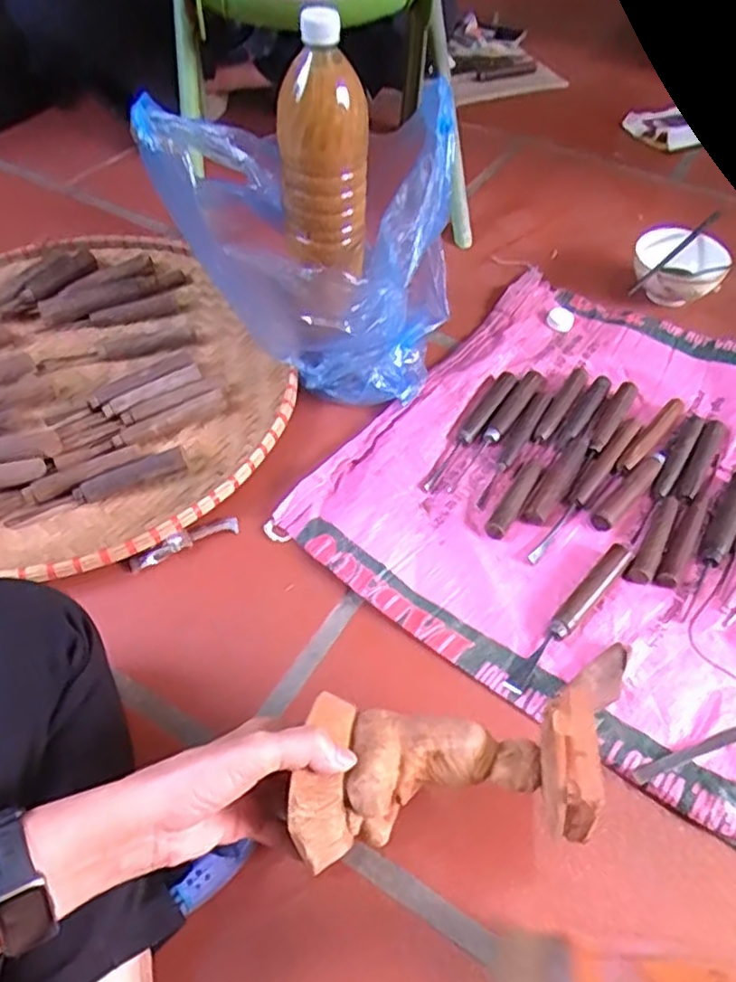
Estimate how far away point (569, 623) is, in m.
0.58
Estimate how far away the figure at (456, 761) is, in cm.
42.2
